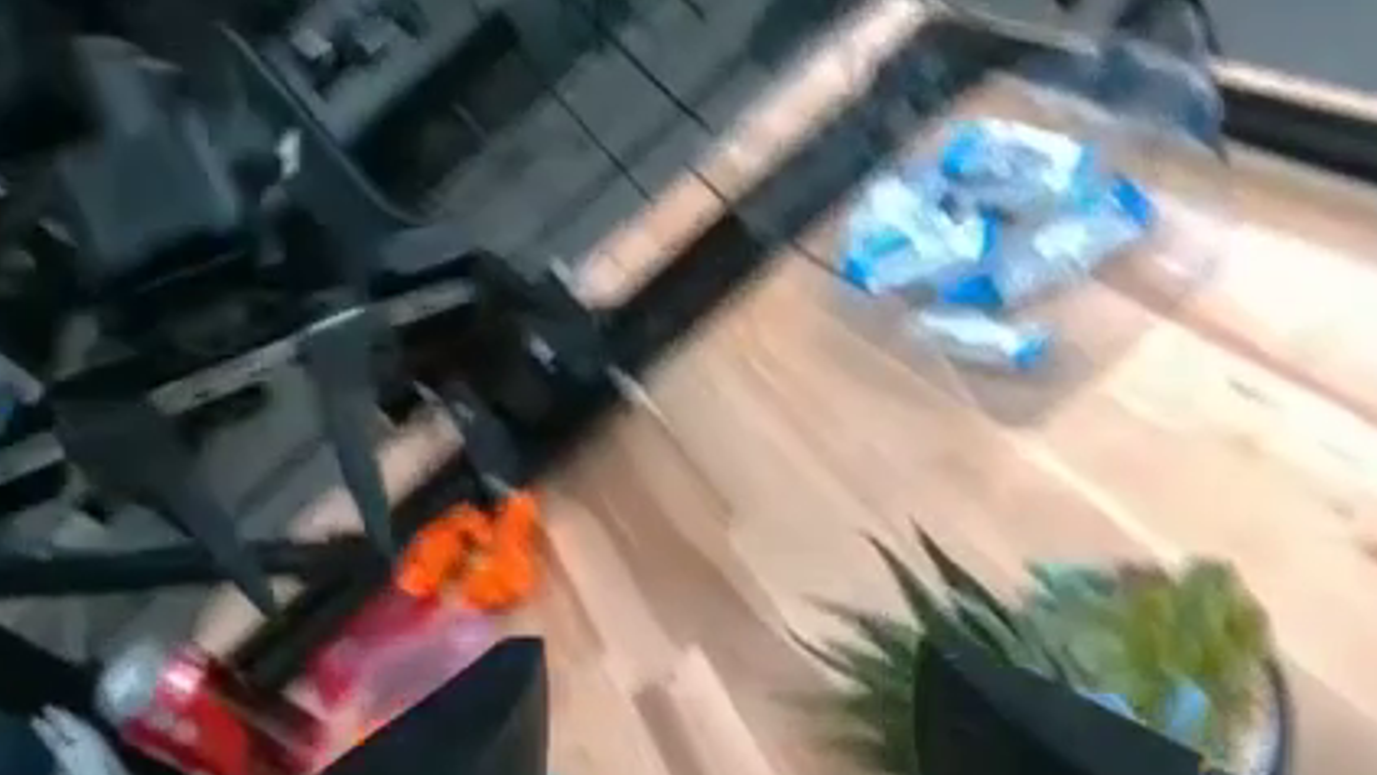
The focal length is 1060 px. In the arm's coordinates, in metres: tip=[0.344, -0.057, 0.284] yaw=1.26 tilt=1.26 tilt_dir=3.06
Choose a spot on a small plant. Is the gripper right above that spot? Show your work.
Small plant: pixel (1140, 633)
Going straight down, the gripper lands: below the image
Error right in the image ~ 0.022 m
Error up in the image ~ 0.137 m
Image right, in the arm's axes = (cos(yaw), sin(yaw)) = (cos(1.26), sin(1.26)) = (0.306, 0.952)
Image up, in the arm's axes = (-sin(yaw), cos(yaw)) = (-0.952, 0.306)
Move = error right * image right + error up * image up = 0.022 * (0.306, 0.952) + 0.137 * (-0.952, 0.306) = (-0.124, 0.063) m
Goal = tip + move = (0.344, -0.057) + (-0.124, 0.063) = (0.220, 0.006) m
Length of the move = sqrt((-0.124)**2 + 0.063**2) = 0.139 m
Lined up (within 0.02 m)? 0.139 >= 0.02, so no
